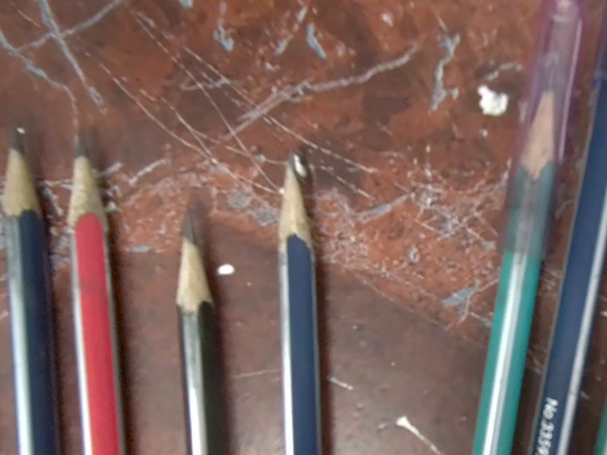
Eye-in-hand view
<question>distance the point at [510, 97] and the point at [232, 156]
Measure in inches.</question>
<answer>roughly 2.3 inches</answer>
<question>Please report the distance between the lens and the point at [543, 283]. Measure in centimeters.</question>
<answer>roughly 9.5 centimeters</answer>
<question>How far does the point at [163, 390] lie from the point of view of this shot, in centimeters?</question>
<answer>roughly 12.7 centimeters</answer>
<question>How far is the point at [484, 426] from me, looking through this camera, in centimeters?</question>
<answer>roughly 9.2 centimeters</answer>
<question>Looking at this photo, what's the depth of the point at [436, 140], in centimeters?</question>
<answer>roughly 10.8 centimeters</answer>
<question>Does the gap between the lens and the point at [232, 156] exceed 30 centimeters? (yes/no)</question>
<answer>no</answer>
